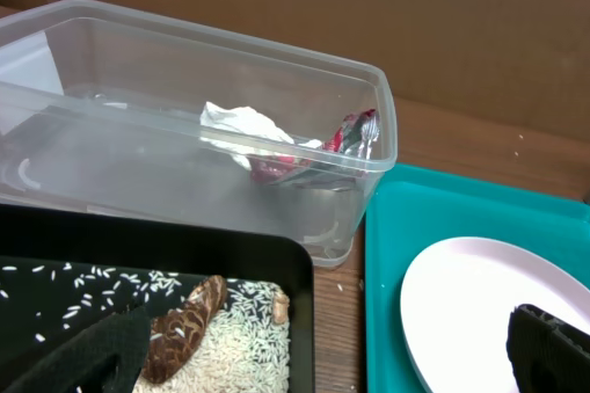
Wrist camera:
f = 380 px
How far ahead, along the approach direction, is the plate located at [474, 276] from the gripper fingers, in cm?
18.0 cm along the approach axis.
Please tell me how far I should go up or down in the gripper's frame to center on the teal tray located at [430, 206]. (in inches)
Move the gripper 4.7 in down.
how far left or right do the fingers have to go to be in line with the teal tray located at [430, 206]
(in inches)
That's 4.1 in right.
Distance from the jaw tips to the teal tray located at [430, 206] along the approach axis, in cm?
About 27.4 cm along the axis.
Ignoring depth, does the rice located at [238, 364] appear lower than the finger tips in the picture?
Yes.
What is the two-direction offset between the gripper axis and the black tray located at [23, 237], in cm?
Move 19.9 cm left and 6.4 cm down.
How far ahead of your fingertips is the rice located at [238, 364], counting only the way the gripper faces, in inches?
Approximately 3.3 in.
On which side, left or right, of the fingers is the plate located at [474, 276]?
I'd say right.
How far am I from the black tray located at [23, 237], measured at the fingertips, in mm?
It's 246 mm.
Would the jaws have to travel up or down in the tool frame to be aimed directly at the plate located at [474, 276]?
Move the gripper down.
